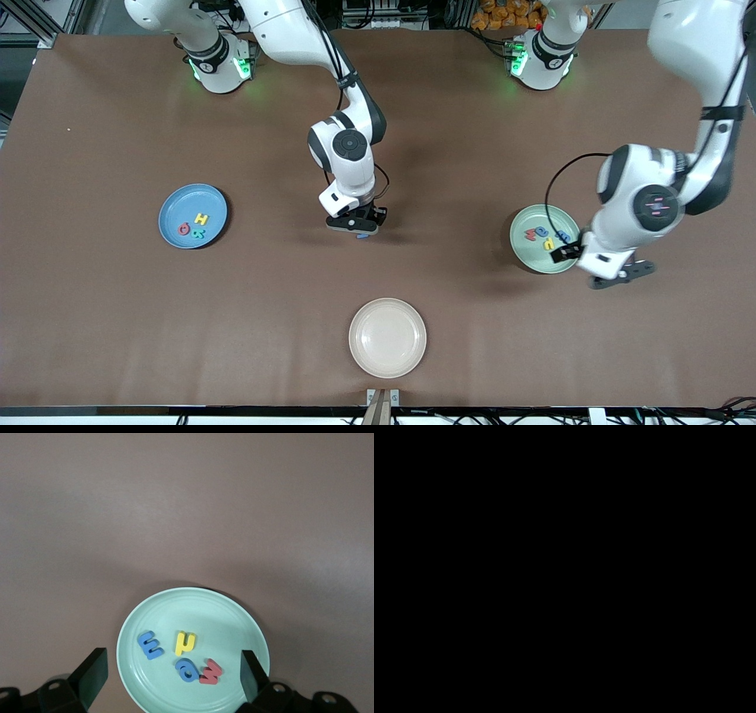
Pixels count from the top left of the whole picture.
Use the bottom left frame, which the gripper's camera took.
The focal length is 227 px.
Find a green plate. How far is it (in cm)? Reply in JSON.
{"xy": [234, 614], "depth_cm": 29.4}
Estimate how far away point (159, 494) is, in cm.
29.4
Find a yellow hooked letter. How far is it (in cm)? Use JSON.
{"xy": [184, 646], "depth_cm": 30.4}
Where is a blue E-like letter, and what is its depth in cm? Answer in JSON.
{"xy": [150, 645], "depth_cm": 31.3}
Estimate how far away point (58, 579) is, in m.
0.331
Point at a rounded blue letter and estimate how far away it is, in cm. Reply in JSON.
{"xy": [188, 670], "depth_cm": 31.4}
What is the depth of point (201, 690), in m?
0.317
